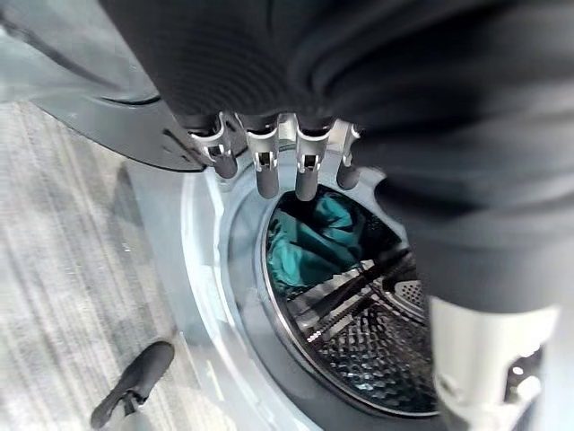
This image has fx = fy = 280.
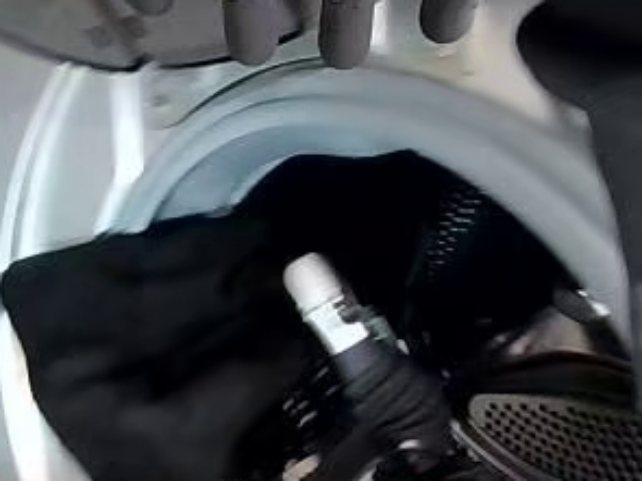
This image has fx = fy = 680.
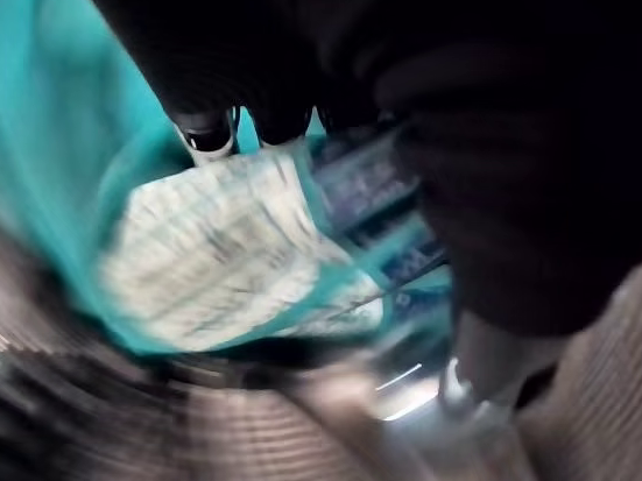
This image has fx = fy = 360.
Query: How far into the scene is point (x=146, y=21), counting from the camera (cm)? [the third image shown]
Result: 6.5
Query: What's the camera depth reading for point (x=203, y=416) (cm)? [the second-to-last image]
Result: 35.9
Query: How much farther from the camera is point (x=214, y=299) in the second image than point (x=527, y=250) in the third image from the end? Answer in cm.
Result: 30.3
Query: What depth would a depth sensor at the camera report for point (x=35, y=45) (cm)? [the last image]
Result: 17.9
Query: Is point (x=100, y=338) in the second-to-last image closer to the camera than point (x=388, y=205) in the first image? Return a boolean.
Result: false
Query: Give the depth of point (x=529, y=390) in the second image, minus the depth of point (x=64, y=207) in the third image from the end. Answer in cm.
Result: 20.0
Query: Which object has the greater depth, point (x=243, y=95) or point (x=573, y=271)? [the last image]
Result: point (x=243, y=95)
